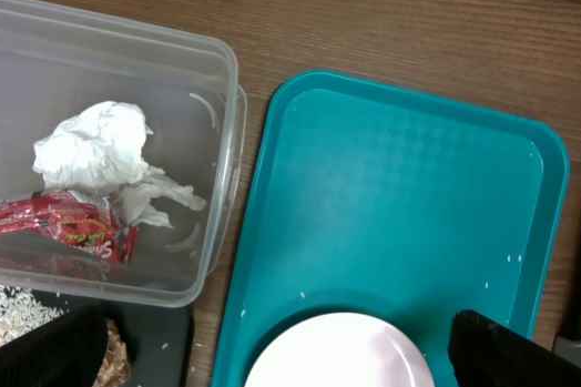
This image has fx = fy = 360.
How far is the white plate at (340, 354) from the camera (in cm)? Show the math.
Physical span ≈ 15.4 cm
Opposite edges: (262, 353), (420, 353)
Span in pixels = 420 − 262 = 158 px
Depth = focal length × physical span ÷ span in pixels = 360 × 15.4 ÷ 158 = 35.1 cm
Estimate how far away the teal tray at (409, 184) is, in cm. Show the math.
Physical span ≈ 30.6 cm
Opposite edges: (243, 226), (540, 294)
Span in pixels = √((540 − 243)² + (294 − 226)²) = 305 px
Depth = focal length × physical span ÷ span in pixels = 360 × 30.6 ÷ 305 = 36.1 cm
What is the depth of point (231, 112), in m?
0.242
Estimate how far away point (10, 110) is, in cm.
32.7
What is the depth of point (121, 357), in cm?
33.1
